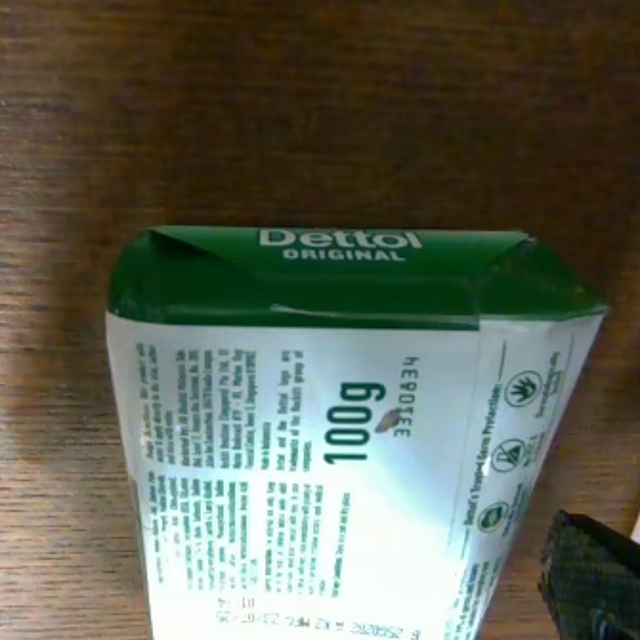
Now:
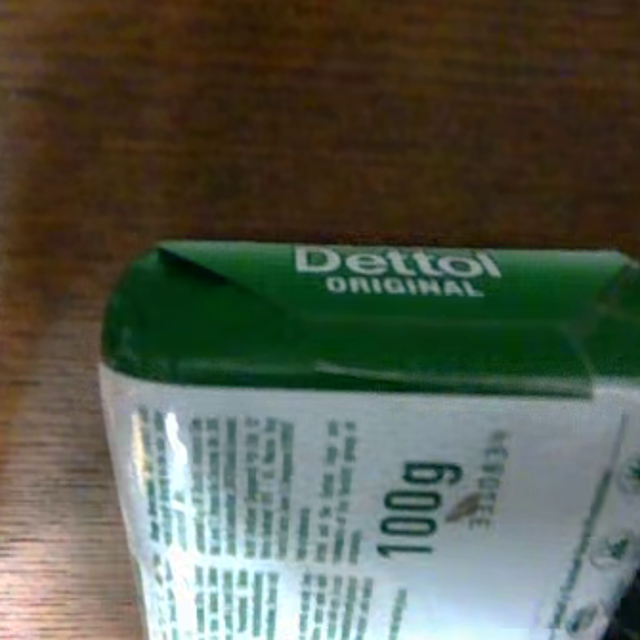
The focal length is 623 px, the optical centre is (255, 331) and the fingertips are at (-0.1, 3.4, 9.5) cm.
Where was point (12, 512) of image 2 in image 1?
[24, 470]
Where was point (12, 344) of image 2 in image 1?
[27, 317]
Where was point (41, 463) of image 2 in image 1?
[49, 423]
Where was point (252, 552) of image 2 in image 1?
[226, 463]
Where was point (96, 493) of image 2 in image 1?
[97, 450]
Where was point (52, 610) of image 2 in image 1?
[57, 563]
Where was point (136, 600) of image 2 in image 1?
[134, 527]
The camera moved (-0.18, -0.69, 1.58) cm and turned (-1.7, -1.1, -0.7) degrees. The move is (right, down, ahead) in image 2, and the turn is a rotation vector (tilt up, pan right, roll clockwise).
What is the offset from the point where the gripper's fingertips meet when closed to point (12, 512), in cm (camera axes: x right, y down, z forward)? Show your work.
Same point in image 1: (24, 470)
Lens distortion: small
With the camera's turn undone = (24, 470) rotated by (1.7, 1.1, 0.7) degrees = (37, 447)
Shift in y = 447 - 512 = -65 px
Pixels from centre = 447 - 331 = 116 px
Depth = (focal length · move down - pixels from centre · move ahead) / shift = (623 · (-0.69) - 116 · 1.58) / (-65) = (-429.87 - 183.28) / (-65) = -613.15 / (-65) = 9.4 cm
Right of the camera = (x - centre x) · depth / focal length = (12 - 255) · 9.4 / 623 = -3.7 cm
Down from the camera = (y - centre y) · depth / focal length = (512 - 331) · 9.4 / 623 = 2.7 cm
Offset = (right, down, depth) - fingertips = (-3.7, 2.7, 9.4) - (-0.1, 3.4, 9.5) = (-3.6, -0.7, -0.1) cm
Would the fingertips close on that exact spot? maybe
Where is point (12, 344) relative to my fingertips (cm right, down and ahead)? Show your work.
Same point in image 1: (27, 317)
Lens distortion: small
With the camera's turn undone = (27, 317) rotated by (1.7, 1.1, 0.7) degrees = (41, 296)
Shift in y = 296 - 344 = -48 px
Pixels from centre = 296 - 331 = -35 px
Depth = (focal length · move down - pixels from centre · move ahead) / shift = (623 · (-0.69) - (-35) · 1.58) / (-48) = (-429.87 - (-55.3)) / (-48) = -374.57 / (-48) = 7.8 cm
Right of the camera = (x - centre x) · depth / focal length = (12 - 255) · 7.8 / 623 = -3.0 cm
Down from the camera = (y - centre y) · depth / focal length = (344 - 331) · 7.8 / 623 = 0.2 cm
Offset = (right, down, depth) - fingertips = (-3.0, 0.2, 7.8) - (-0.1, 3.4, 9.5) = (-2.9, -3.2, -1.7) cm
Would the fingertips close on that exact spot? no
